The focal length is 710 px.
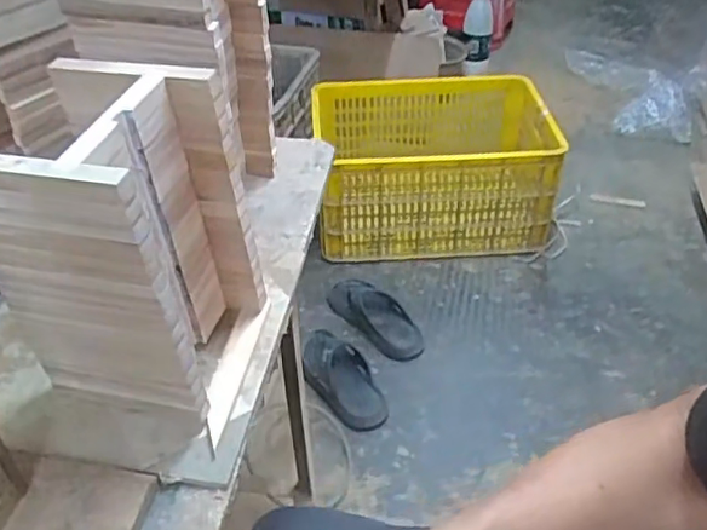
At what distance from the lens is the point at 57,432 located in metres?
0.629

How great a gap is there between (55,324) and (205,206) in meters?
0.163

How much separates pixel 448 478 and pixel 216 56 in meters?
0.941

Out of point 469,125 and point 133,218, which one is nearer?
point 133,218

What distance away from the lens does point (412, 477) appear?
1.341 meters

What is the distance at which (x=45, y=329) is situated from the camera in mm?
592

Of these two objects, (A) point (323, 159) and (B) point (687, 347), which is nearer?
(A) point (323, 159)

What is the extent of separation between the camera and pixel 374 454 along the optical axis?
1388mm

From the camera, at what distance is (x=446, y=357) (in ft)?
5.107

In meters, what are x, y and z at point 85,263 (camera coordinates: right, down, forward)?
(-0.198, -0.001, 0.520)

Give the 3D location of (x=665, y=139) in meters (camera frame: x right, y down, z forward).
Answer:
(0.914, -0.367, 2.068)

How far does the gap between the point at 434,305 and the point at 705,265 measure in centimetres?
65.8

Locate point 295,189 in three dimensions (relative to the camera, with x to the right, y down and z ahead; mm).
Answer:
(-74, -98, 912)

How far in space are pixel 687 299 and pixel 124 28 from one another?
1400 millimetres

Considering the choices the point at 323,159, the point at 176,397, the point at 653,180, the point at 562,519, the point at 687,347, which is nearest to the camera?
the point at 562,519

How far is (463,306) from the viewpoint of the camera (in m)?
1.662

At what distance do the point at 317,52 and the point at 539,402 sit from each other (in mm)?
1126

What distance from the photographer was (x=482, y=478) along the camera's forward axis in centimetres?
134.1

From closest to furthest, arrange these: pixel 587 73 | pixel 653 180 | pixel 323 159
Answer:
pixel 323 159 < pixel 653 180 < pixel 587 73

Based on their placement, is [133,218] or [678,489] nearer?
[678,489]

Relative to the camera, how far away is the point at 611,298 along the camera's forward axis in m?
1.653

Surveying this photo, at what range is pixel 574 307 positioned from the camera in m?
1.639

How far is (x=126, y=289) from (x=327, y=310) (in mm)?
1120
